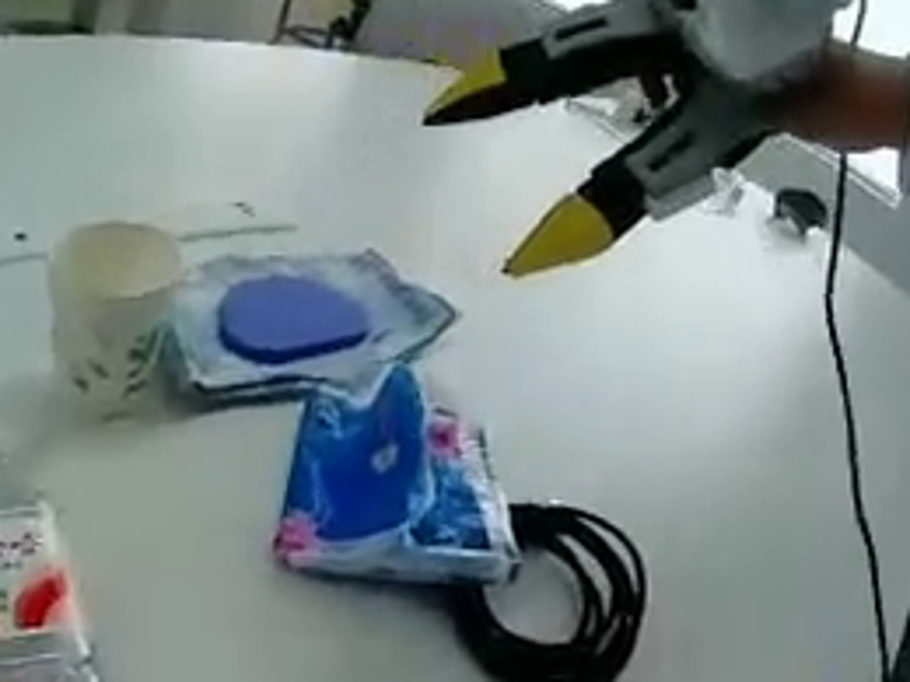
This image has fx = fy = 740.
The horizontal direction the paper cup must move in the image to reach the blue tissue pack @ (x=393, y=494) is right.
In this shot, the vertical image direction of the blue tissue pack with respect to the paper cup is down.
